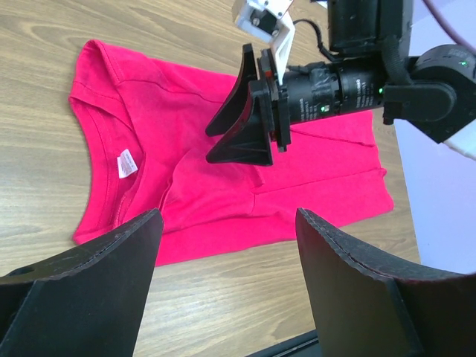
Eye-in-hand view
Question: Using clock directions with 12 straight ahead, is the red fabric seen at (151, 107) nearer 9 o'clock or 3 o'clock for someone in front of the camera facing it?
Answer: 3 o'clock

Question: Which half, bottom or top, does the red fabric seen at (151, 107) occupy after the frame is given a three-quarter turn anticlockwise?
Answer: top

